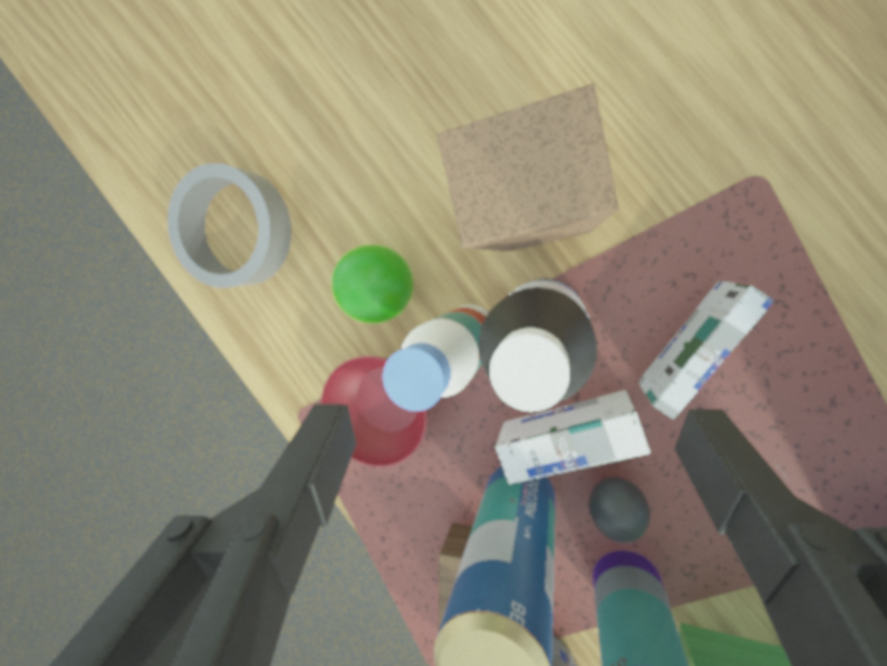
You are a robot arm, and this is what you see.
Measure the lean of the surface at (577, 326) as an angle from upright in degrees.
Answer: 31 degrees.
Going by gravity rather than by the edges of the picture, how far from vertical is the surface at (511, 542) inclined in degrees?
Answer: 0 degrees.
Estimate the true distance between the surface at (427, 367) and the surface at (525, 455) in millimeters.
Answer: 115 mm.
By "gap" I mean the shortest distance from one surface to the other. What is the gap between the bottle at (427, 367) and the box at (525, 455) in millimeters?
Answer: 52 mm.
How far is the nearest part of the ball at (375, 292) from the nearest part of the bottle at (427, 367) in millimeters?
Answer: 25 mm.
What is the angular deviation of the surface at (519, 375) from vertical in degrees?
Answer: 90 degrees.
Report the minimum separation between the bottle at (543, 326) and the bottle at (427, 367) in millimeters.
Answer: 7 mm.
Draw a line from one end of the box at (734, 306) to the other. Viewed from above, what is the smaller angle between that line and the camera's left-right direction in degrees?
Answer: 58 degrees.
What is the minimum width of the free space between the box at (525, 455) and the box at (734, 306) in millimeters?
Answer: 11 mm.
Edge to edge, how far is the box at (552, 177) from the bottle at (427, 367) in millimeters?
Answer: 46 mm.
